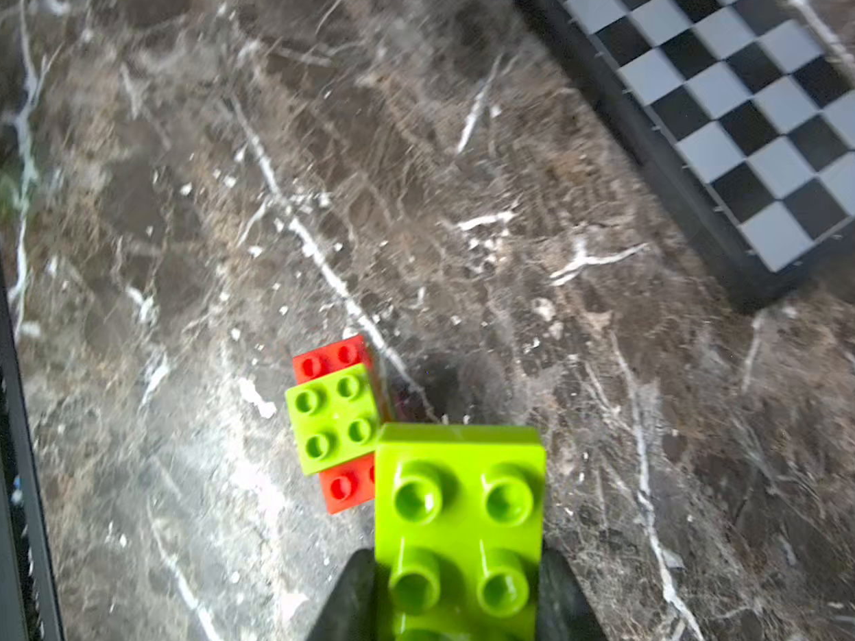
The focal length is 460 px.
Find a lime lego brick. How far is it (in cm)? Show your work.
Location: (459, 478)
Edges: (376, 563), (538, 564)
Size in the image = √((538 − 376)² + (564 − 563)²) = 162 px
Actual size ≈ 3.0 cm
Distance from the camera = focal length × actual size ÷ size in the image = 460 × 3.0 ÷ 162 = 8.5 cm
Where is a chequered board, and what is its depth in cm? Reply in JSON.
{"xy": [793, 153], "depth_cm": 29.8}
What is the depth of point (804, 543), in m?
0.271
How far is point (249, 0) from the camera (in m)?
0.366
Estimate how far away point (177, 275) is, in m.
0.313
